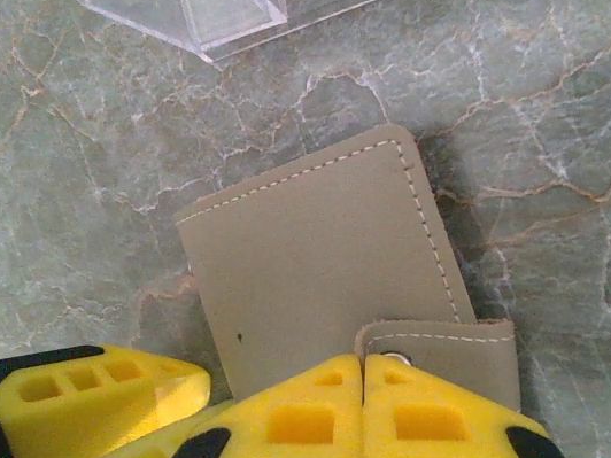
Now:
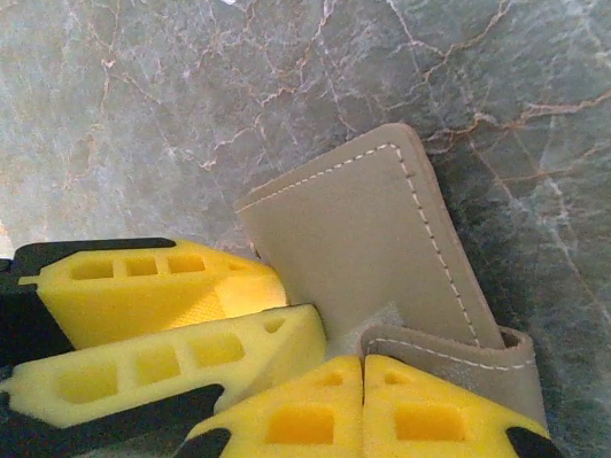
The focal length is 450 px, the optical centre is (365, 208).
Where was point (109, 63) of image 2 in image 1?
[32, 92]
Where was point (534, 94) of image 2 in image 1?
[490, 180]
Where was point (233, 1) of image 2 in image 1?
[211, 61]
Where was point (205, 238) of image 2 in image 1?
[123, 284]
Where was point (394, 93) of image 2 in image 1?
hidden
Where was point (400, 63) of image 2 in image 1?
hidden
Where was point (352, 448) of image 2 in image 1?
on the gripper
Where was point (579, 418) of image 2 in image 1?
hidden
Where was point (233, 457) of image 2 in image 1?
on the gripper
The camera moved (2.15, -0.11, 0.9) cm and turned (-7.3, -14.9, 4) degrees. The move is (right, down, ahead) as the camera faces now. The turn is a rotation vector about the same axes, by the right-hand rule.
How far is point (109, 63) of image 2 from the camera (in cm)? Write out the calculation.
In image 1: (32, 92)
Lens distortion: small
Corrected for the turn = (32, 92) rotated by (7.3, 14.9, -4) degrees = (171, 67)
Shift in x = 171 - 109 = 62 px
Pixels from centre = 171 - 365 = -194 px
Depth = (focal length · move right - pixels from centre · move ahead) / shift = (450 · 2.15 - (-194) · 0.9) / 62 = (967.5 - (-174.6)) / 62 = 1142.1 / 62 = 18.4 cm
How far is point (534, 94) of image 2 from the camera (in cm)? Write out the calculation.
In image 1: (490, 180)
Lens distortion: small
Corrected for the turn = (490, 180) rotated by (7.3, 14.9, -4) degrees = (628, 100)
Shift in x = 628 - 534 = 94 px
Pixels from centre = 628 - 365 = 263 px
Depth = (focal length · move right - pixels from centre · move ahead) / shift = (450 · 2.15 - 263 · 0.9) / 94 = (967.5 - 236.7) / 94 = 730.8 / 94 = 7.8 cm
